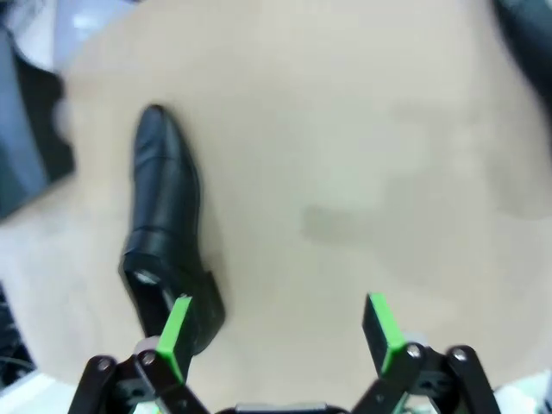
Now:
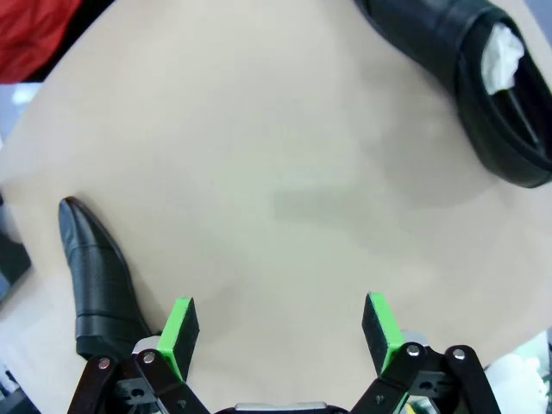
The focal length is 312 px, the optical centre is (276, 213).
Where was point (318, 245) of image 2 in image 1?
[411, 221]
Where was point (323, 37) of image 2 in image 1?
[463, 38]
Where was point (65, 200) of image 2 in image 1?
[154, 106]
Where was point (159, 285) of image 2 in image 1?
[229, 222]
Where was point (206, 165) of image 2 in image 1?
[326, 113]
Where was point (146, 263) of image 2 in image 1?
[222, 194]
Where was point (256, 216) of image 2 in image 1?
[362, 176]
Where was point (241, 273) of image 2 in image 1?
[326, 229]
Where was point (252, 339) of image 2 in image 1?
[310, 301]
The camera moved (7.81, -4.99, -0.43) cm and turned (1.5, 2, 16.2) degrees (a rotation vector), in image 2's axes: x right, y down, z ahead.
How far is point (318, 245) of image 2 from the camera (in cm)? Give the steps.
In image 1: (411, 221)
Lens distortion: too large to triangulate
Depth by eye ≈ 28.7 cm
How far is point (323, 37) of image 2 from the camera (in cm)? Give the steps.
In image 1: (463, 38)
Lens distortion: too large to triangulate
Depth by eye ≈ 24.5 cm
